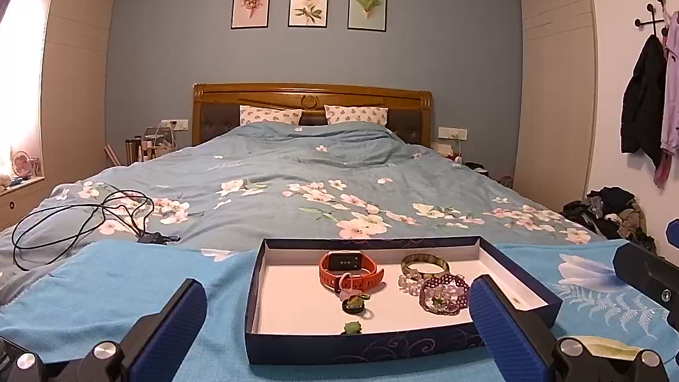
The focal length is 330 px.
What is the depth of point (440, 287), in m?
0.34
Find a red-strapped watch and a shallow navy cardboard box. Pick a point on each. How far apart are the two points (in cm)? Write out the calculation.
Red-strapped watch: pixel (352, 263), depth: about 38.5 cm
Shallow navy cardboard box: pixel (293, 350), depth: about 22.4 cm
Offset across the image: about 6.0 cm
Depth offset = 38.5 - 22.4 = 16.1 cm
Straight-line distance = sqrt(offset across the image^2 + depth offset^2) = sqrt(6.0^2 + 16.1^2) = 17.2 cm
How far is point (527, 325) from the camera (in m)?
0.07
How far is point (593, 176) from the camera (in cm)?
160.7
